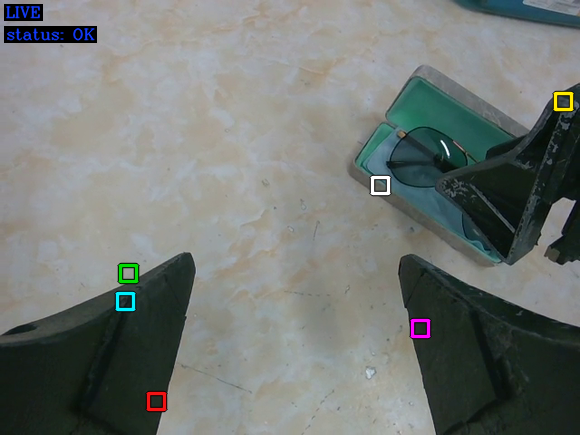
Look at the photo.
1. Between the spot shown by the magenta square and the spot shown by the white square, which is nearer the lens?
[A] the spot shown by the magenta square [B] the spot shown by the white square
[A]
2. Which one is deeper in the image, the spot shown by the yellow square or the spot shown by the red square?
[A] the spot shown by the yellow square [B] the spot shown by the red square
[A]
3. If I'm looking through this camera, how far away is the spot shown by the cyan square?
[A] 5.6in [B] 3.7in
[B]
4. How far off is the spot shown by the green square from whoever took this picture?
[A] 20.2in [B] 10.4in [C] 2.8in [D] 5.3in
[B]
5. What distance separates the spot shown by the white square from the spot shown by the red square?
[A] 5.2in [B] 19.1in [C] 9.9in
[C]
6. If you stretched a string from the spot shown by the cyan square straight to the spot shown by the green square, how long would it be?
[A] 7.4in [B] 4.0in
[A]
